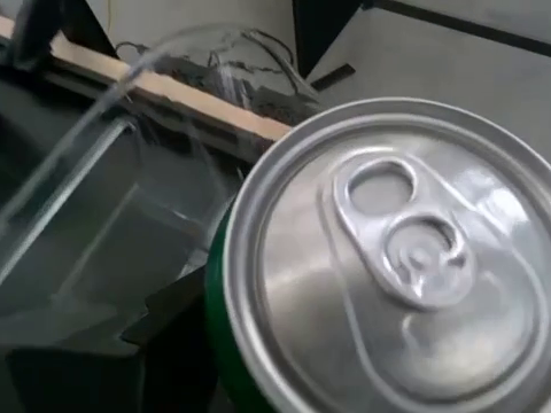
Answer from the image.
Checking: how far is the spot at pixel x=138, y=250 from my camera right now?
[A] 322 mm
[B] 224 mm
B

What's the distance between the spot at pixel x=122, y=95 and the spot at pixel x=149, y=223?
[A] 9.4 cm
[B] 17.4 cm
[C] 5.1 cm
A

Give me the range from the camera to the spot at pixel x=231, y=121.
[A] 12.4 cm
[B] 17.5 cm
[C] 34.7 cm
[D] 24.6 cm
D

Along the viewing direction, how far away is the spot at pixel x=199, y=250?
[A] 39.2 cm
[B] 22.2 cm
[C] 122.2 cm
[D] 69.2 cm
B

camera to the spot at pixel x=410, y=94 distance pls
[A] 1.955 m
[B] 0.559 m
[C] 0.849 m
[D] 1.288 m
D

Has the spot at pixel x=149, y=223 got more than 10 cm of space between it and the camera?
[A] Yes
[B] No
A

